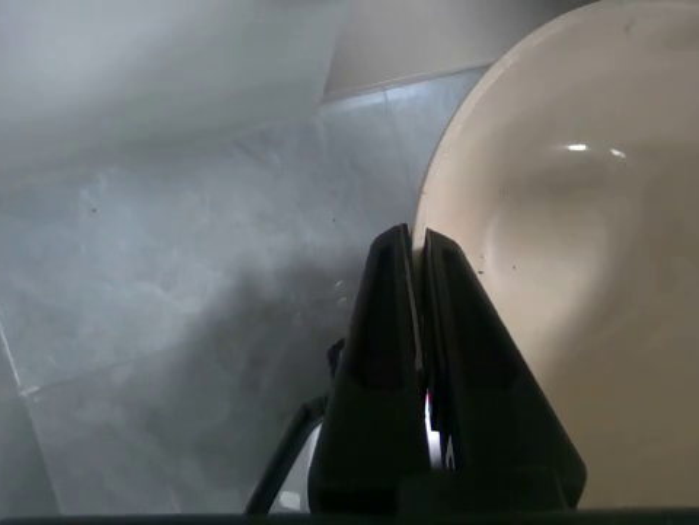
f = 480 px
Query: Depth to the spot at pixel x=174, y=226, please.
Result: 616 millimeters.
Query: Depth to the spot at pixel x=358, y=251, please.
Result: 665 millimeters.
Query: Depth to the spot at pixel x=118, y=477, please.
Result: 635 millimeters.
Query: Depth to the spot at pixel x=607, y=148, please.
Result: 156 millimeters.
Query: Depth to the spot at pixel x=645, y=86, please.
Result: 138 millimeters.
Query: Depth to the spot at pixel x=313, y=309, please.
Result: 659 millimeters.
